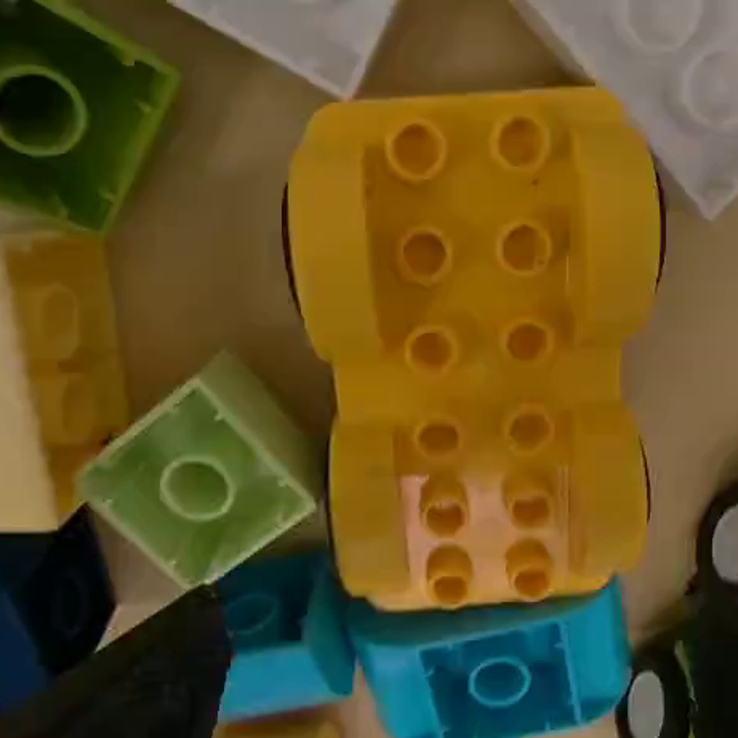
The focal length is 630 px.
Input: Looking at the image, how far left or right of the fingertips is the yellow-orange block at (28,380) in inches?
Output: 3 left
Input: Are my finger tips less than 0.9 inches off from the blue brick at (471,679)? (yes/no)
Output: no
